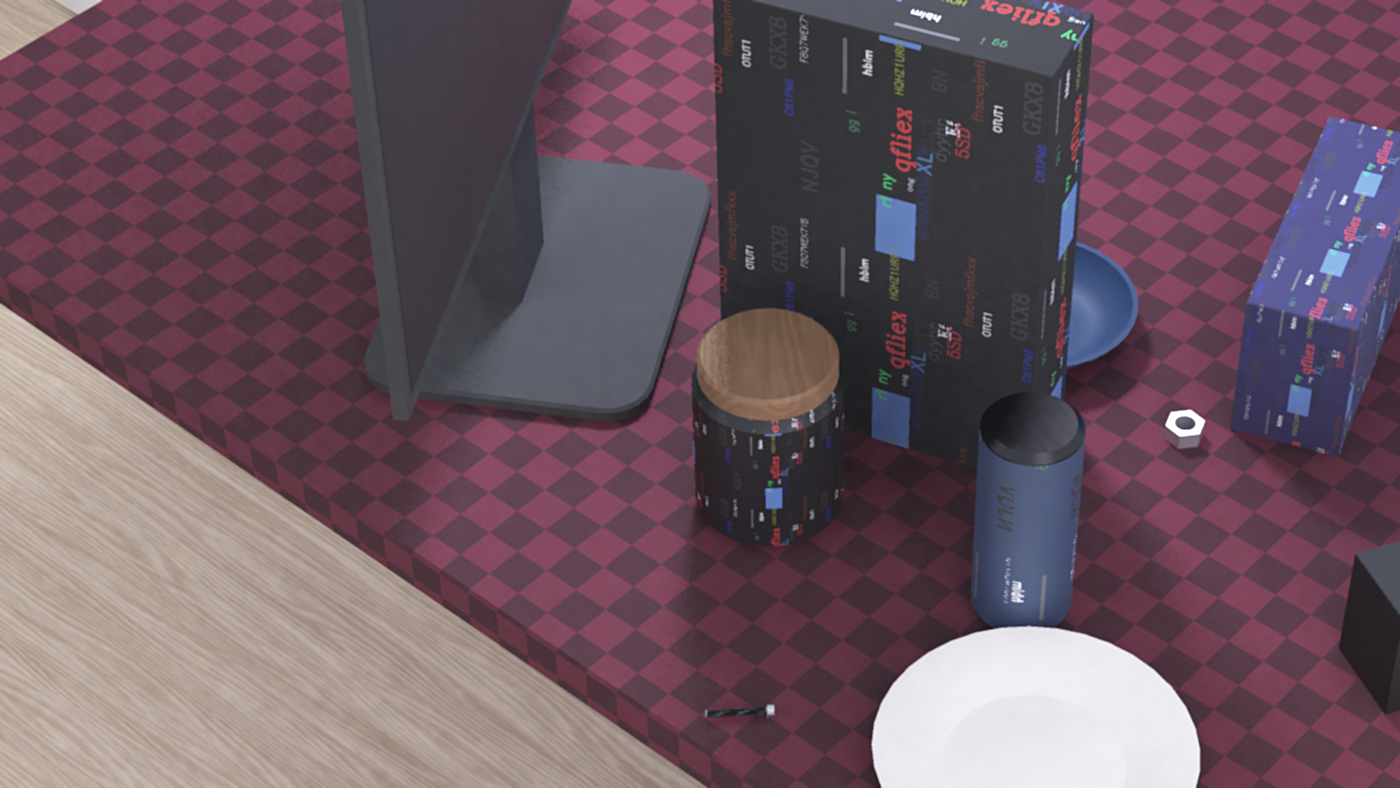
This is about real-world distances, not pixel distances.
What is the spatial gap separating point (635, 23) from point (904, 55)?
0.508 metres

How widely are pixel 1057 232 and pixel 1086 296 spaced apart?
20.6 centimetres

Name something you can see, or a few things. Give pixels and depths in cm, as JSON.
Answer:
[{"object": "box", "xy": [907, 195], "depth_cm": 161.0}]

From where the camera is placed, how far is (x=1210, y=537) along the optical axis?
1.678 meters

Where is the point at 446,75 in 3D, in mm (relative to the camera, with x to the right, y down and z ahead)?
(-126, -159, 1543)

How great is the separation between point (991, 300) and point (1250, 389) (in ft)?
0.583

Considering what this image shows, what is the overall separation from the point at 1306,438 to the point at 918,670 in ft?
0.934

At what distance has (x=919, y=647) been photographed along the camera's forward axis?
1625 mm

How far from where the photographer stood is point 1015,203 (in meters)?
1.581

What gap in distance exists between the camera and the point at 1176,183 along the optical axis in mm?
1898

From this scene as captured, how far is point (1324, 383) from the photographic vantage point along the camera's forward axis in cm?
168.9

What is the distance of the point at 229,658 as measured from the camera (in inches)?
107.81

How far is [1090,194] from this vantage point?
189.3cm

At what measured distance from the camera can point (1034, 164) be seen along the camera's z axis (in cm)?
155.9

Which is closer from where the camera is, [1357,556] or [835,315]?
[1357,556]

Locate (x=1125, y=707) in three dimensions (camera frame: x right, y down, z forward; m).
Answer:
(0.217, 0.160, 1.578)

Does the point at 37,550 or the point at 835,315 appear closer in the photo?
the point at 835,315

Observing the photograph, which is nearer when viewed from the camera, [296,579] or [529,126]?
[529,126]
